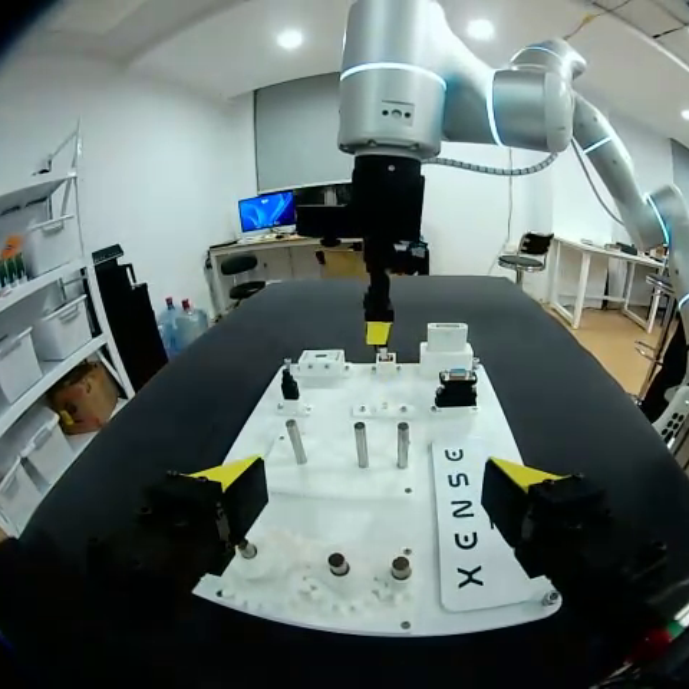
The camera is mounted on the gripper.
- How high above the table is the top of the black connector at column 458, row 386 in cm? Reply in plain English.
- It reaches 4.7 cm.
